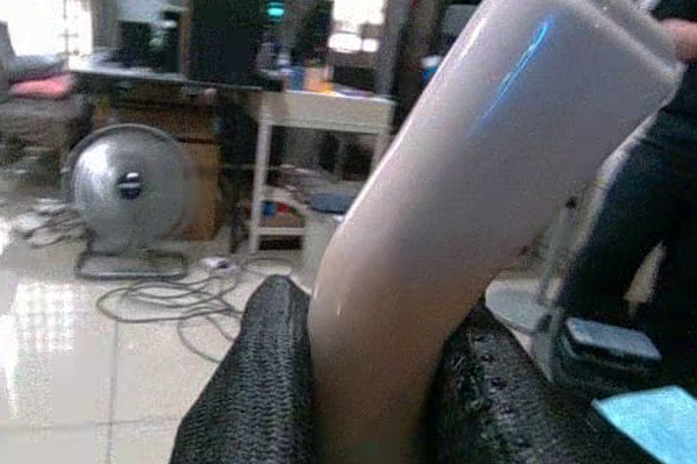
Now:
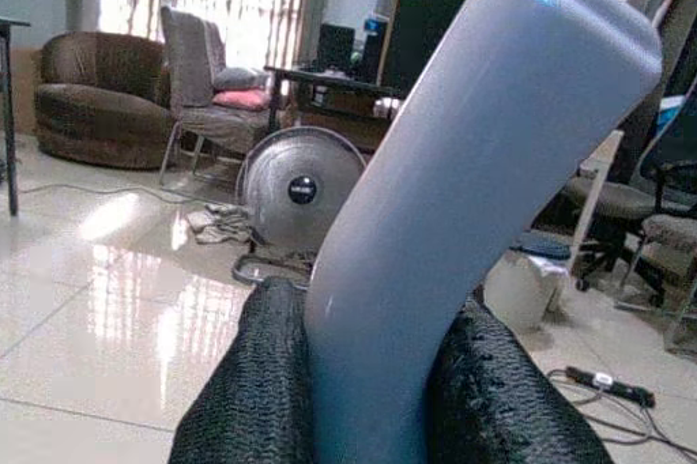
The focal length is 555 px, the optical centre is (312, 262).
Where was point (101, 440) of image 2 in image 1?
out of view
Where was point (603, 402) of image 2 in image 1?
hidden
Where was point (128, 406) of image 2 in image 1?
[9, 418]
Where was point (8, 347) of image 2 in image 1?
out of view
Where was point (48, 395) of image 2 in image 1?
out of view
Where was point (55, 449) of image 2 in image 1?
out of view
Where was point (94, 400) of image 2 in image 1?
out of view
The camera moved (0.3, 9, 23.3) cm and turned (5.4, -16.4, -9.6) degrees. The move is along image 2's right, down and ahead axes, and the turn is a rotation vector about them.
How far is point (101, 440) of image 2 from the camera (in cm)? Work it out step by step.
Match in image 1: out of view, so can't triangulate
Estimated depth: about 96.2 cm
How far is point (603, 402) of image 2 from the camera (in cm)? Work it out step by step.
Match in image 1: hidden, so can't triangulate
Estimated depth: about 138.5 cm
